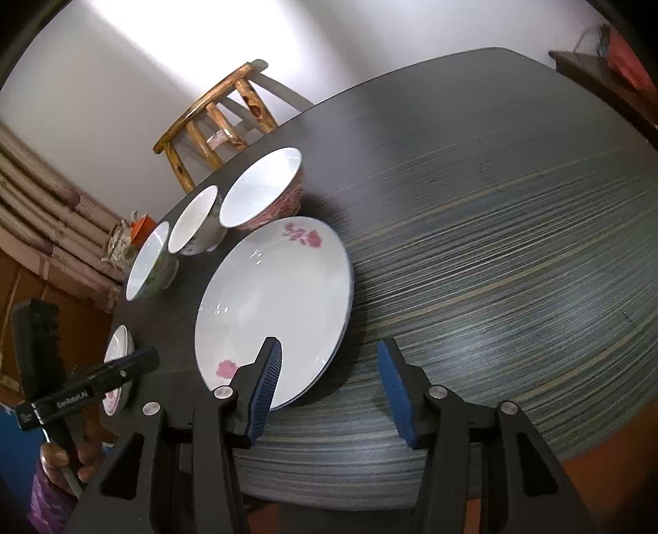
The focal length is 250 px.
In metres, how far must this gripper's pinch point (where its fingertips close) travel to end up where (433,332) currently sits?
0.071

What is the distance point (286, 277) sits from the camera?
0.227 meters

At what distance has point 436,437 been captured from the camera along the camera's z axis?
0.178 feet

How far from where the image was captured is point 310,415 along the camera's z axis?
165 mm

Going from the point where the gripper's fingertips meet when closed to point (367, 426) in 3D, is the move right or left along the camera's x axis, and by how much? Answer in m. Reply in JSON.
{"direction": "right", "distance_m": 0.025}

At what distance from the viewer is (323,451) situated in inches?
5.80

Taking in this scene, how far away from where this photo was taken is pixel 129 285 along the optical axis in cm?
36.0

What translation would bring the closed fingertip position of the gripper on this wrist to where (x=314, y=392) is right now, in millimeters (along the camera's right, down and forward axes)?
(-10, 48, 43)

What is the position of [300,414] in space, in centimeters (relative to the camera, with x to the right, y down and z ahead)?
(-2.0, 10.2, 16.9)

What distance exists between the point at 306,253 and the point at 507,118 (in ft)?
0.911

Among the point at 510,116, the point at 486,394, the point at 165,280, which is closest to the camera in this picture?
the point at 486,394

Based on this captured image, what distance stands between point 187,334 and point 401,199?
0.294m

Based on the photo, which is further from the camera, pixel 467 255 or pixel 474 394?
pixel 467 255

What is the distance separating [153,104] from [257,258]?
710 mm

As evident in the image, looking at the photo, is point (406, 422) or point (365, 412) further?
point (365, 412)

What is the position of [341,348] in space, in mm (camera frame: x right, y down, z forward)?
(11, 51, 179)

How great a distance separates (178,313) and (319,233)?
259 mm

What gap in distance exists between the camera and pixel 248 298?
239 mm

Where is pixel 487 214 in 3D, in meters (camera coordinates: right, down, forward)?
(0.125, -0.050, 0.164)

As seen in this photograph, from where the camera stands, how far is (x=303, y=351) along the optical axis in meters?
0.183

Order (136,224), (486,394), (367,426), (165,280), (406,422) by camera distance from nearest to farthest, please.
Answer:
1. (406,422)
2. (486,394)
3. (367,426)
4. (165,280)
5. (136,224)

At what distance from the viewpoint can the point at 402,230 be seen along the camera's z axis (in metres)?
0.199

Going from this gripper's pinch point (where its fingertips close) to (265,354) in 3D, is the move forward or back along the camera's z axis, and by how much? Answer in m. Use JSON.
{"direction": "back", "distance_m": 0.034}

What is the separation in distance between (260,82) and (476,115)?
0.566m

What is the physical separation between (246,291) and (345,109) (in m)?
0.336

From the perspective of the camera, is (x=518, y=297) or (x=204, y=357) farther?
(x=204, y=357)

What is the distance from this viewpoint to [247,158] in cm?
45.4
